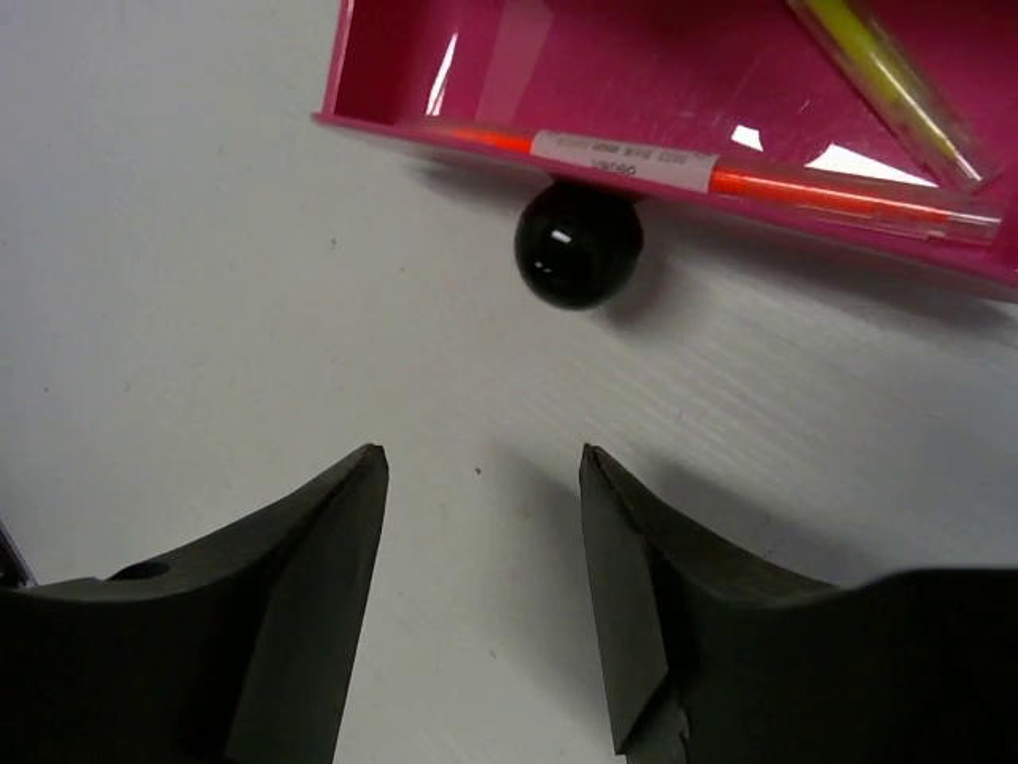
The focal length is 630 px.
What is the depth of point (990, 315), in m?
0.132
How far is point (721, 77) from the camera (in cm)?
15.0
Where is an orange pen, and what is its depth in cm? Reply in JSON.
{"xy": [882, 206], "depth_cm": 12.3}
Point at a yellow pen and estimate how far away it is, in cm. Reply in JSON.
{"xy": [939, 139], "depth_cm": 12.2}
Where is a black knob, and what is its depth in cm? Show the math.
Position in the image: (578, 231)
Edge pixels: (517, 228), (635, 267)
Apparent size = √((635 - 517)² + (267 - 228)²) = 124 px
Physical size ≈ 2.9 cm
Distance from the camera = focal length × physical size / apparent size = 630 × 2.9 / 124 = 14.7 cm
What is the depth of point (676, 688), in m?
0.069
